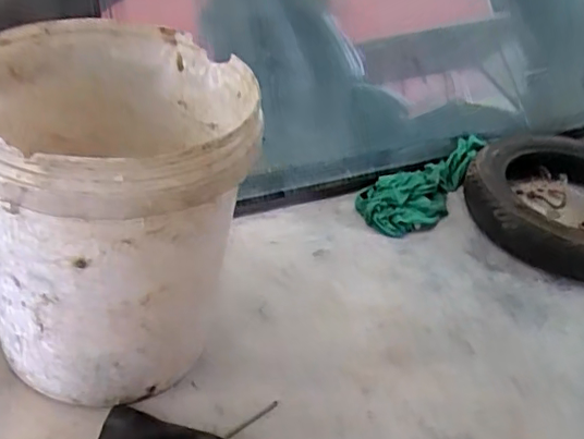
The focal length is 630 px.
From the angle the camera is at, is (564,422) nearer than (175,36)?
No

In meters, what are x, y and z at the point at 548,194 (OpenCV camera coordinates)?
(0.487, -0.047, 1.228)

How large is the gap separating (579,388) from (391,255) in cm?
33.2

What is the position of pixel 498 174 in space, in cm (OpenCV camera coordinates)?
(38.4, -8.3, 119.8)

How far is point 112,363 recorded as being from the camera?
0.672 meters

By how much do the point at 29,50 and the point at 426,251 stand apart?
669 mm

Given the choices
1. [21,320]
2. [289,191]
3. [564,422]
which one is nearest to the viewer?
[21,320]

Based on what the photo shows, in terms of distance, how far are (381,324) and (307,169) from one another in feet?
1.170

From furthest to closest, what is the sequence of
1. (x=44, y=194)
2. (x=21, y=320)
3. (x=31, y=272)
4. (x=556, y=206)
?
(x=556, y=206), (x=21, y=320), (x=31, y=272), (x=44, y=194)

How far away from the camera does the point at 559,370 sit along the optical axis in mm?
874

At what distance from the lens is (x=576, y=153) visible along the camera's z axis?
124.3 cm

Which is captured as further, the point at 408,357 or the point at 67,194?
the point at 408,357

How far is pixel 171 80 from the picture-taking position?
77.0cm

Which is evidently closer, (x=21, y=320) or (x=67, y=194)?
(x=67, y=194)

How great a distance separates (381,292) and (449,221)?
0.801 feet

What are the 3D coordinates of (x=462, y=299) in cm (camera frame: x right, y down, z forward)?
(25.7, 12.0, 96.4)

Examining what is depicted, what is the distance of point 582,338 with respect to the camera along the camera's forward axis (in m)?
0.941

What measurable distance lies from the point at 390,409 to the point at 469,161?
1.982 feet

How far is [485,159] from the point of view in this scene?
3.917ft

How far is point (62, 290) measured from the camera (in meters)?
0.597

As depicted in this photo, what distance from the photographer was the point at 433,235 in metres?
1.088

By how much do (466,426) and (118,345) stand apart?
0.430 metres

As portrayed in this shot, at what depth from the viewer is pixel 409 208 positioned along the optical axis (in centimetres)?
109.9
